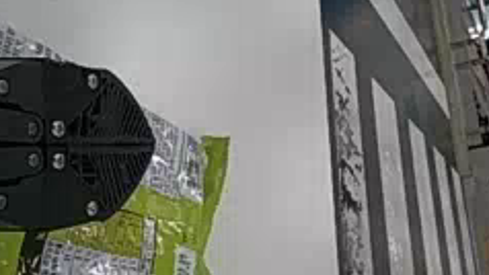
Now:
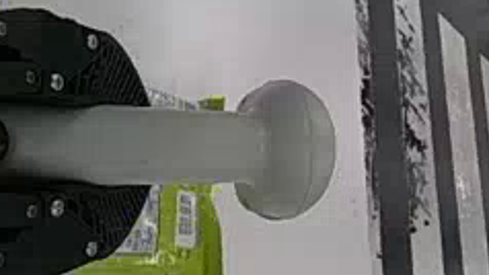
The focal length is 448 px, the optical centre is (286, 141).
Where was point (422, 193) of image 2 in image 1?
[357, 257]
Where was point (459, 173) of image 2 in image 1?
[391, 235]
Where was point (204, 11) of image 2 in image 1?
[167, 58]
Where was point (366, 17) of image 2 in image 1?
hidden
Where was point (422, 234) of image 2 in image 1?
out of view
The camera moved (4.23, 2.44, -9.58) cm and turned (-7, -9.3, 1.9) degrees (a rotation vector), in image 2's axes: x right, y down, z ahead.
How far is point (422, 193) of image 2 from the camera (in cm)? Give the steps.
Same point in image 1: (357, 257)
Lens distortion: small
Corrected for the turn = (357, 257) rotated by (7, 9.3, -1.9) degrees = (435, 200)
Disparity in x = 435 - 422 = 13 px
Pixels from centre = 435 - 286 = 149 px
Depth = (focal length × move right - pixels from centre × move ahead) / disparity = (448 × 4.23 - 149 × (-9.58)) / 13 = (1895.04 - (-1427.42)) / 13 = 3322.46 / 13 = 255.6 cm
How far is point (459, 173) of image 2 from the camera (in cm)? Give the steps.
Same point in image 1: (391, 235)
Lens distortion: small
Corrected for the turn = (391, 235) rotated by (7, 9.3, -1.9) degrees = (471, 178)
Disparity in x = 471 - 459 = 12 px
Pixels from centre = 471 - 286 = 185 px
Depth = (focal length × move right - pixels from centre × move ahead) / disparity = (448 × 4.23 - 185 × (-9.58)) / 12 = (1895.04 - (-1772.3)) / 12 = 3667.34 / 12 = 305.6 cm
